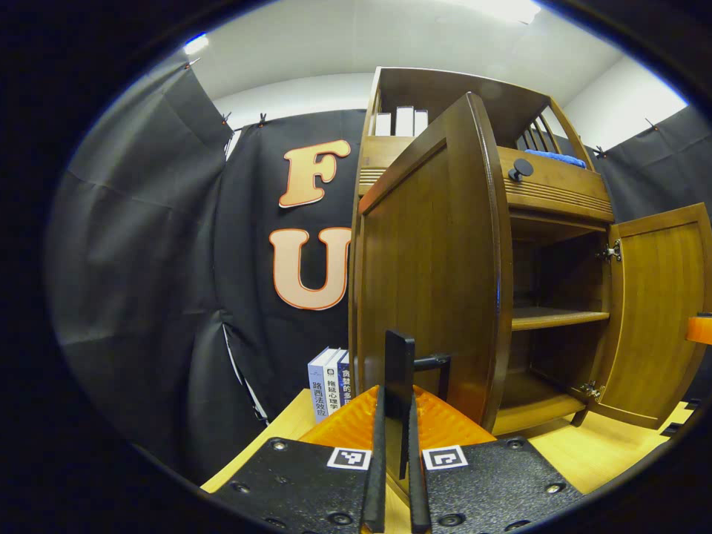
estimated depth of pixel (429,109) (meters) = 0.648
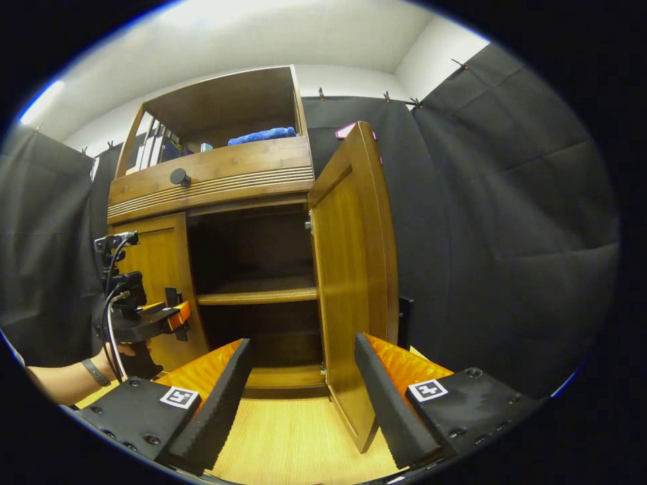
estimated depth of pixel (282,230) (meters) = 0.780
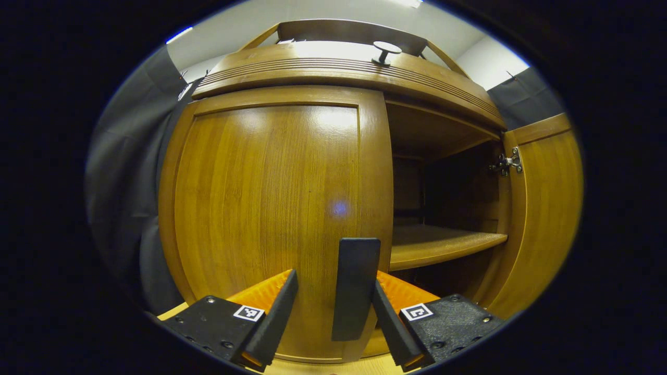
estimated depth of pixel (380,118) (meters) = 0.159
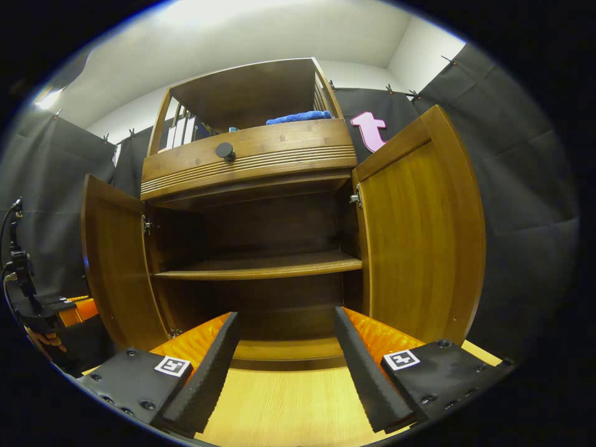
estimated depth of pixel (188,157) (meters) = 0.413
